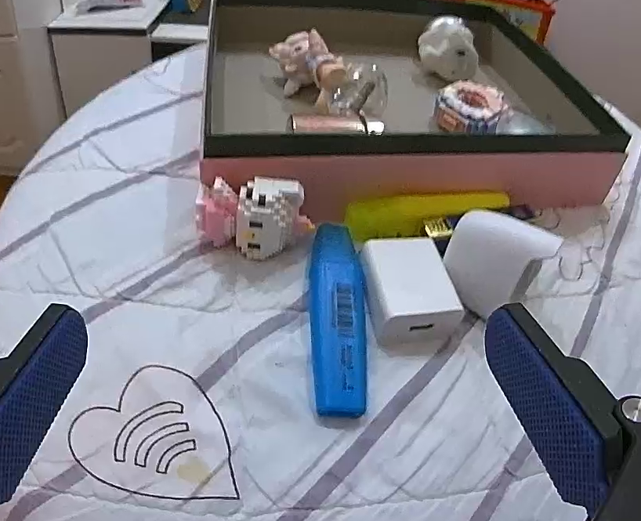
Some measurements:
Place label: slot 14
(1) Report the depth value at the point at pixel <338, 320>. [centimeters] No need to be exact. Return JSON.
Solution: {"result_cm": 21}
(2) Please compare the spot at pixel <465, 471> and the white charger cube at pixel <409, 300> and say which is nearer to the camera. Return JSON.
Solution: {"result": "spot at pixel <465, 471>"}
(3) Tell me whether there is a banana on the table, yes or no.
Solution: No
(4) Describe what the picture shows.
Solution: Two gripper fingers reach over a table with a white, grey-lined cover, where a blue marker-like item, a white charger, a yellow item and small block toys sit in front of an open pink and black box holding trinkets.
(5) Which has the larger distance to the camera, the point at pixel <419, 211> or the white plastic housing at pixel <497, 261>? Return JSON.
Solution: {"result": "point at pixel <419, 211>"}
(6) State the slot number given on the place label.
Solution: 14
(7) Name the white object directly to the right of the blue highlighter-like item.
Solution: a white charger block
